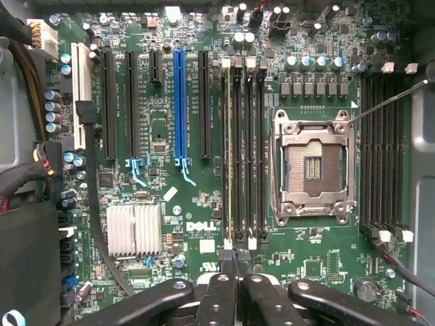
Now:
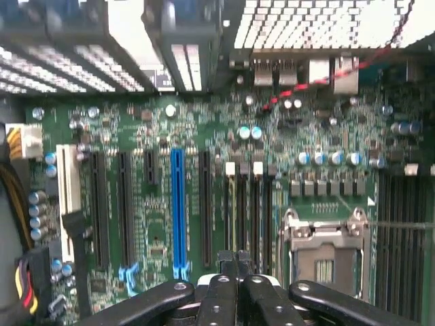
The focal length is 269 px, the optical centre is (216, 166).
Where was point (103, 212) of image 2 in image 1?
[112, 109]
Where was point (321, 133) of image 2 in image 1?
[308, 41]
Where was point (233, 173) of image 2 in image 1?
[228, 67]
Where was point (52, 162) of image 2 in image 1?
[67, 61]
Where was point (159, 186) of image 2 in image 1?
[162, 87]
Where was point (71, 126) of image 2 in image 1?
[85, 28]
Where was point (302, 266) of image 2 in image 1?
[293, 161]
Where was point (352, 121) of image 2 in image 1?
[335, 32]
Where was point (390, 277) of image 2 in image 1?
[373, 174]
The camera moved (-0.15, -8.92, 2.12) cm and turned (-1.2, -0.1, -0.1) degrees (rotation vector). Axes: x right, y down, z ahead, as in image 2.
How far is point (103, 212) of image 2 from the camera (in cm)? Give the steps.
Match in image 1: (112, 109)
Lens distortion: small
Without the rotation = (112, 109) rotated by (1.2, 0.1, 0.1) degrees = (112, 103)
Parallax in y = 103 - 212 = -109 px
Pixels from centre = 103 - 166 = -63 px
Depth = (focal length · move down - pixels from centre · move ahead) / parallax = (269 · (-8.92) - (-63) · 2.12) / (-109) = (-2399.48 - (-133.56)) / (-109) = -2265.92 / (-109) = 20.8 cm
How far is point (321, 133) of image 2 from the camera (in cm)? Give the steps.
Match in image 1: (308, 41)
Lens distortion: small
Without the rotation = (308, 41) rotated by (1.2, 0.1, 0.1) degrees = (310, 34)
Parallax in y = 34 - 133 = -99 px
Pixels from centre = 34 - 166 = -132 px
Depth = (focal length · move down - pixels from centre · move ahead) / parallax = (269 · (-8.92) - (-132) · 2.12) / (-99) = (-2399.48 - (-279.84)) / (-99) = -2119.64 / (-99) = 21.4 cm
